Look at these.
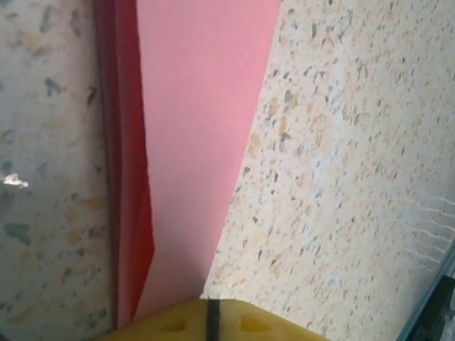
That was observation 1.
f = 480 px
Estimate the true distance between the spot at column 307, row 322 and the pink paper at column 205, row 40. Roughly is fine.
11cm

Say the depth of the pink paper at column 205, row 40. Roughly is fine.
7cm

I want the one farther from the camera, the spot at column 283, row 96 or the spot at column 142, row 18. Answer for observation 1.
the spot at column 283, row 96

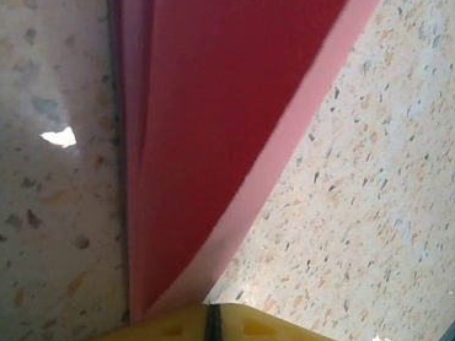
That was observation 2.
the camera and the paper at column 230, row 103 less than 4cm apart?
no

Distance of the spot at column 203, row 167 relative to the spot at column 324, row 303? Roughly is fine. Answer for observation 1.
10cm

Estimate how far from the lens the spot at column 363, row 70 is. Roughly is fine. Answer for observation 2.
11cm

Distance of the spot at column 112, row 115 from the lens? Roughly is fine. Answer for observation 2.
6cm

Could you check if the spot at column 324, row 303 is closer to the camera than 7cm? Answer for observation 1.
no

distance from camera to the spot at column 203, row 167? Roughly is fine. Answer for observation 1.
8cm

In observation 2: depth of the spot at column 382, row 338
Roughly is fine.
19cm

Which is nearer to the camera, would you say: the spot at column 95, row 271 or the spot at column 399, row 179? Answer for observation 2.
the spot at column 95, row 271

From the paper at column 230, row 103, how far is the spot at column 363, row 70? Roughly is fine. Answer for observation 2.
5cm

